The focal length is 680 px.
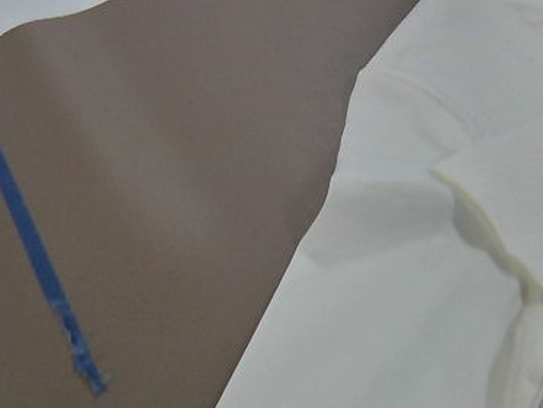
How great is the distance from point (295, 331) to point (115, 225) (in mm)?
120

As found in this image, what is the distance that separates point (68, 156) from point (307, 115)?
0.480 ft

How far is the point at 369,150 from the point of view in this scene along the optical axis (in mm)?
389

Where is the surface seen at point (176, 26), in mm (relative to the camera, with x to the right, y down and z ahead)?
(-64, -119, 461)

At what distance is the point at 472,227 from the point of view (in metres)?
0.36

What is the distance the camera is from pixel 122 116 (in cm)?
42.2

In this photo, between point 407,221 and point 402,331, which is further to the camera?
point 407,221

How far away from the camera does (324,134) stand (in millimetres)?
402

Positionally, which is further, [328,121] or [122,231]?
[328,121]

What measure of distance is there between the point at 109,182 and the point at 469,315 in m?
0.21

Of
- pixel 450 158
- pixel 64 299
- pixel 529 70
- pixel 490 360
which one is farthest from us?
pixel 529 70

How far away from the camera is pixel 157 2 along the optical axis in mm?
476

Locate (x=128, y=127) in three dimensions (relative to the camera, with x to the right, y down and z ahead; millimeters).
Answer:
(-88, -47, 417)

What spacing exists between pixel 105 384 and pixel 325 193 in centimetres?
15.7

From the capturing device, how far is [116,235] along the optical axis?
375 millimetres

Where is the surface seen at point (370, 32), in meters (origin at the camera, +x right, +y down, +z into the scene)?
(0.064, -0.110, 0.443)

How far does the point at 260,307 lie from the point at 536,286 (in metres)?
0.14

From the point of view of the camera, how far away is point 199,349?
13.17 inches

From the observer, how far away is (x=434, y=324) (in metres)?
0.33

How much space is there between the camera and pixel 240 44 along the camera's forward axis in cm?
44.7

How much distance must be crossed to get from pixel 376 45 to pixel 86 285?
0.23 metres

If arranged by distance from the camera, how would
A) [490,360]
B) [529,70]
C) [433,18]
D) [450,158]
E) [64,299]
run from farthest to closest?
[433,18], [529,70], [450,158], [64,299], [490,360]

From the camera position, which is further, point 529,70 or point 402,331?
point 529,70
